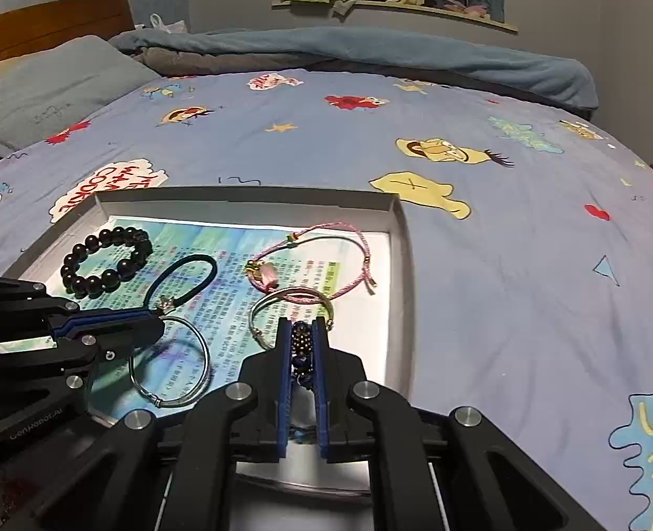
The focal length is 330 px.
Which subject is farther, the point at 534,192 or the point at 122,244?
the point at 534,192

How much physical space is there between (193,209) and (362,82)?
68.6cm

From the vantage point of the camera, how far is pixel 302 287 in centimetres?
20.2

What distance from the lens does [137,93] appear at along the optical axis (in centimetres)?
72.2

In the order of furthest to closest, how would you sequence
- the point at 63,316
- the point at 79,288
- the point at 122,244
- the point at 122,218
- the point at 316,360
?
the point at 122,218
the point at 122,244
the point at 79,288
the point at 63,316
the point at 316,360

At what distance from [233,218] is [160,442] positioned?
214 millimetres

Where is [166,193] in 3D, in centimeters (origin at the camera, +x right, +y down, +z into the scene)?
(-13.9, -6.2, 25.2)

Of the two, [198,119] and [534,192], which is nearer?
[534,192]

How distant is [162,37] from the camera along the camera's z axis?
909mm

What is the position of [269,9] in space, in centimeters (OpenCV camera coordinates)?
(-34.2, -170.1, 164.0)

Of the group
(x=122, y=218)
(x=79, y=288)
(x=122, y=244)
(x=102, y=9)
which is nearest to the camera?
(x=79, y=288)

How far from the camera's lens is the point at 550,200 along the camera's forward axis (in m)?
0.295

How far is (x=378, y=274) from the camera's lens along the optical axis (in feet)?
0.683

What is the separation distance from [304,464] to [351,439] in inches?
2.80

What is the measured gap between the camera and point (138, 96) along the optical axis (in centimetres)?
70.0

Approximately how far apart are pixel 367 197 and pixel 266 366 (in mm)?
166

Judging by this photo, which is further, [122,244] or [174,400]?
[122,244]

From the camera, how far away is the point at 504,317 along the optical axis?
180mm

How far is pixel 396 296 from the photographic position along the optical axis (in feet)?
0.591

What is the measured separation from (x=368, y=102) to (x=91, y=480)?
2.202 feet

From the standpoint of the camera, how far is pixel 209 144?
42.0cm

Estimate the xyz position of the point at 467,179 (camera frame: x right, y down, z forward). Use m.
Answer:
(0.157, -0.093, 0.326)

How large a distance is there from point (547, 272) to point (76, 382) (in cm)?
29.4
